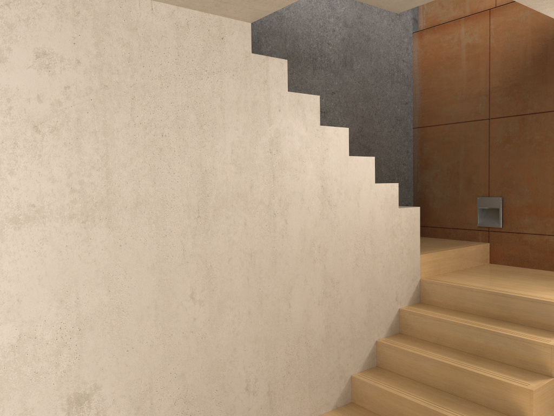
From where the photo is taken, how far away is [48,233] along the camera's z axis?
2011mm

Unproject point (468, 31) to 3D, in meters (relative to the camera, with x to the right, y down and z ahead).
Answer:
(1.70, -1.57, 4.26)

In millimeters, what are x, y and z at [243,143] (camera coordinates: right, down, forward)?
(-180, -347, 2594)

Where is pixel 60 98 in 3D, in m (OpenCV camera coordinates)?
(-0.91, -0.46, 2.02)

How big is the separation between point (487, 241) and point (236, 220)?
264cm

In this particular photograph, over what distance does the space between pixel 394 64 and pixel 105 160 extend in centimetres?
329

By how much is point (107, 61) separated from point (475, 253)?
3268mm

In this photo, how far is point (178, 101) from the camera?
235 cm

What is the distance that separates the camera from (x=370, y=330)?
3.27 metres

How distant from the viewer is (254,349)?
2.68 meters

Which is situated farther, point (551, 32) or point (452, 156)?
point (452, 156)

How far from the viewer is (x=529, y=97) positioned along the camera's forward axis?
3.88 meters

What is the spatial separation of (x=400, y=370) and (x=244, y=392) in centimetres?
112

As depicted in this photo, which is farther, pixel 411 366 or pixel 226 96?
pixel 411 366

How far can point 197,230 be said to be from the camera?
244 cm

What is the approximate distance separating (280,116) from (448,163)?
2.35 metres

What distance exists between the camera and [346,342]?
313 cm

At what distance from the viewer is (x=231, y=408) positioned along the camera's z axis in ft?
8.52

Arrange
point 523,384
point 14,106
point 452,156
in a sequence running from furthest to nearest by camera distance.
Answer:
point 452,156, point 523,384, point 14,106

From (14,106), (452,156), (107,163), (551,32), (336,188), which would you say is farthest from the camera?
(452,156)

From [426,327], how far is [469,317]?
293 millimetres

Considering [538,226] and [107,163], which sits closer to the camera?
[107,163]

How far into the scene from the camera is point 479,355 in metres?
2.98
